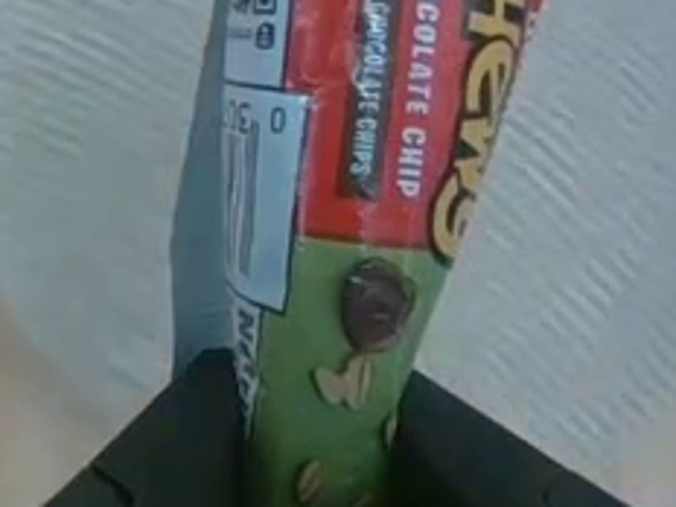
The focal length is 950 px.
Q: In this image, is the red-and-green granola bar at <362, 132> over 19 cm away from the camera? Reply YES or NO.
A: NO.
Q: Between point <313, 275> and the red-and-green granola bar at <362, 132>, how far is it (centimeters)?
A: 1.3 cm.
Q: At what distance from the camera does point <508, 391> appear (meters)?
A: 0.208 m.
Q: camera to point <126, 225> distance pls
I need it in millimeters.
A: 190 mm.
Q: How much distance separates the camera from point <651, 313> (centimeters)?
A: 21.5 cm.
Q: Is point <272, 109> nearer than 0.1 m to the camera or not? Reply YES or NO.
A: YES.
